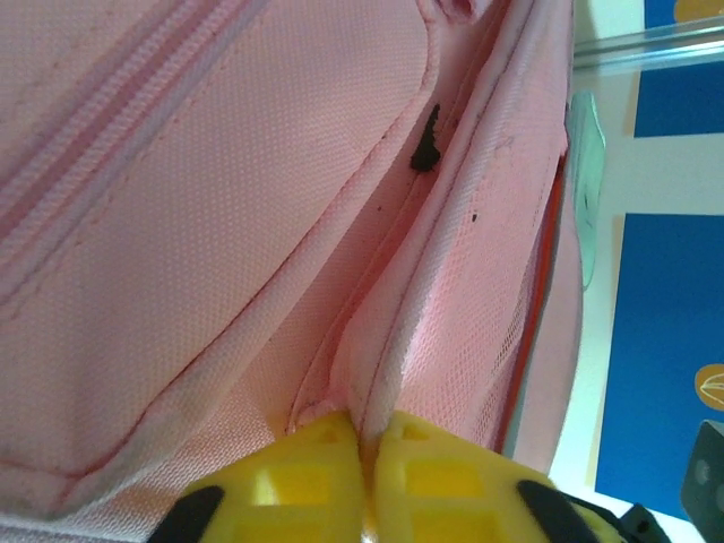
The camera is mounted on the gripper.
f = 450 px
Query: So which is further, the surface at column 680, row 210 or the surface at column 299, row 355?
Result: The surface at column 680, row 210 is more distant.
Query: So which is further, the surface at column 631, row 447 or the surface at column 707, row 476?
Result: The surface at column 631, row 447 is more distant.
Query: Now find how far the surface at column 299, row 355 is from the surface at column 631, row 447.
Result: Roughly 71.4 centimetres in a straight line.
Query: does the camera sit more than 100 centimetres from the surface at column 617, row 266
Write 1 for yes and 0 for no.
Result: 0
